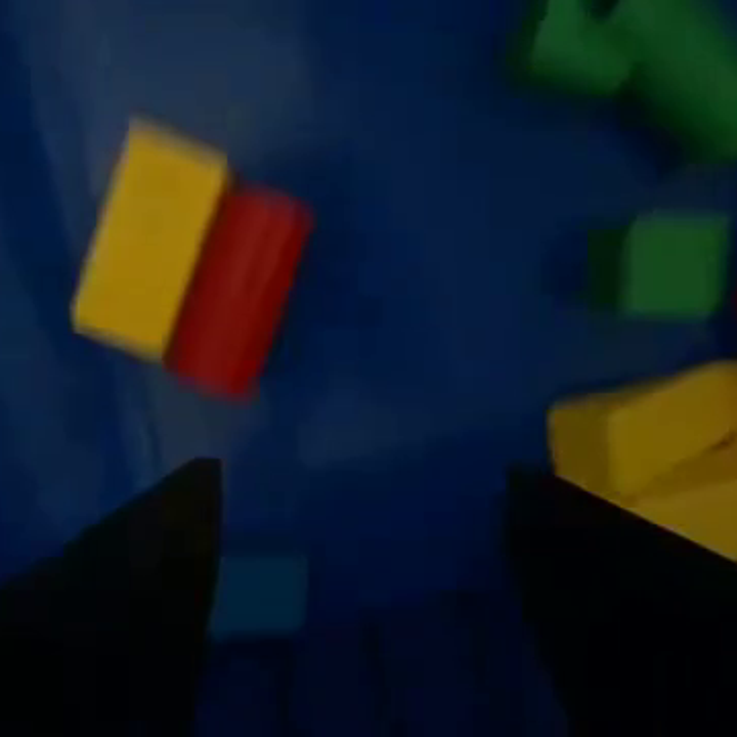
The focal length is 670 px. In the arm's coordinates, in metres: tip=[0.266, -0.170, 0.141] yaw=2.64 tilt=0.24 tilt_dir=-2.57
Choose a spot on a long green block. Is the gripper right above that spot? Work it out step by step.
Long green block: pixel (568, 54)
Where the gripper would land: (292, 372)
Error right in the picture: about 0.076 m
Error up in the picture: about 0.095 m
Picture right, in the arm's axes = (cos(yaw), sin(yaw)) = (cos(2.64), sin(2.64)) = (-0.877, 0.481)
Picture up, in the arm's axes = (-sin(yaw), cos(yaw)) = (-0.481, -0.877)
Move = error right * picture right + error up * picture up = 0.076 * (-0.877, 0.481) + 0.095 * (-0.481, -0.877) = (-0.112, -0.047) m
Target = tip + move = (0.266, -0.170) + (-0.112, -0.047) = (0.154, -0.217) m
Length of the move = sqrt((-0.112)^2 + (-0.047)^2) = 0.121 m
Lined up (within 0.02 m)? 0.121 >= 0.02, so no
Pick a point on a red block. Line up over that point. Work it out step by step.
Red block: pixel (240, 287)
Where the gripper would land: (292, 372)
Error right in the picture: about -0.018 m
Error up in the picture: about 0.029 m
Picture right, in the arm's axes = (cos(yaw), sin(yaw)) = (cos(2.64), sin(2.64)) = (-0.877, 0.481)
Picture up, in the arm's axes = (-sin(yaw), cos(yaw)) = (-0.481, -0.877)
Move = error right * picture right + error up * picture up = -0.018 * (-0.877, 0.481) + 0.029 * (-0.481, -0.877) = (0.002, -0.034) m
Target = tip + move = (0.266, -0.170) + (0.002, -0.034) = (0.268, -0.204) m
Length of the move = sqrt(0.002^2 + (-0.034)^2) = 0.034 m
Lined up before moving (within 0.02 m)? 0.034 >= 0.02, so no
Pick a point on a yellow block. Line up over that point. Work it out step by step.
Yellow block: pixel (172, 175)
Where the gripper would land: (292, 372)
Error right in the picture: about -0.037 m
Error up in the picture: about 0.061 m
Picture right, in the arm's axes = (cos(yaw), sin(yaw)) = (cos(2.64), sin(2.64)) = (-0.877, 0.481)
Picture up, in the arm's axes = (-sin(yaw), cos(yaw)) = (-0.481, -0.877)
Move = error right * picture right + error up * picture up = -0.037 * (-0.877, 0.481) + 0.061 * (-0.481, -0.877) = (0.003, -0.071) m
Target = tip + move = (0.266, -0.170) + (0.003, -0.071) = (0.269, -0.241) m
Length of the move = sqrt(0.003^2 + (-0.071)^2) = 0.071 m
Lined up before moving (within 0.02 m)? 0.071 >= 0.02, so no
